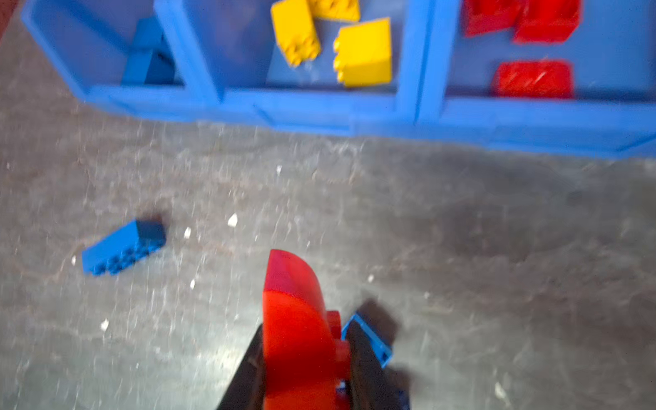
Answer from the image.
Is the spot at pixel (208, 16) less than 25 centimetres from the camera? Return JSON.
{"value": true}

Distance of the spot at pixel (341, 24) from the lens? Report lengths in centimeters. Return JSON.
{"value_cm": 25.0}

closest to cam between the spot at pixel (308, 256) and the spot at pixel (51, 192)? Return JSON.
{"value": "spot at pixel (308, 256)"}

